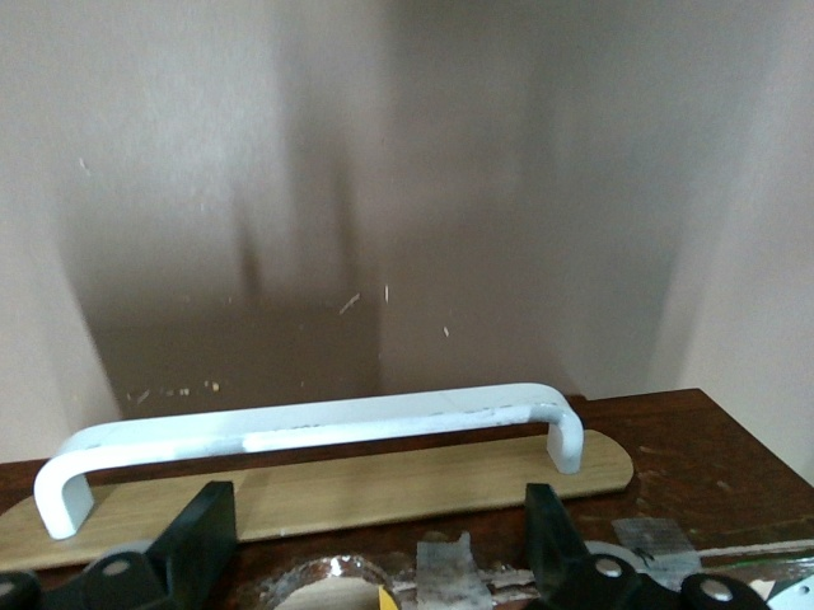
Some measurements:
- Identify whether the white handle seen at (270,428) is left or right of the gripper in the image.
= left
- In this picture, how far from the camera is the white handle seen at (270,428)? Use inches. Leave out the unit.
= 6.4
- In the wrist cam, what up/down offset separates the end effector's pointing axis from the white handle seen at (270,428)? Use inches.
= 0.9 up
